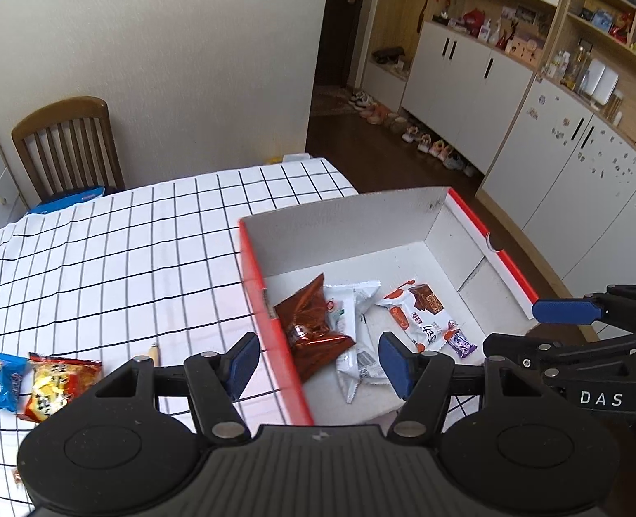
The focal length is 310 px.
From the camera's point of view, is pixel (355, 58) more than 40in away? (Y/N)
Y
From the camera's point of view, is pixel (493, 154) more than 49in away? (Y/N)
Y
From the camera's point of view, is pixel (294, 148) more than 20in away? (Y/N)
Y
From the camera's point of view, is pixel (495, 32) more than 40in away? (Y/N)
Y
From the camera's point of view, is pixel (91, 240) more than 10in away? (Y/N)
Y
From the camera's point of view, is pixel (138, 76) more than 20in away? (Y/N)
Y
